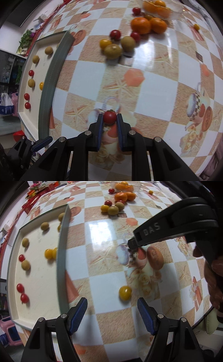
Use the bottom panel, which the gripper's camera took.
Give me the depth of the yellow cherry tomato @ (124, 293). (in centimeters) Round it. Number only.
13
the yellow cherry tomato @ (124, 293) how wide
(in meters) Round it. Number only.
0.02
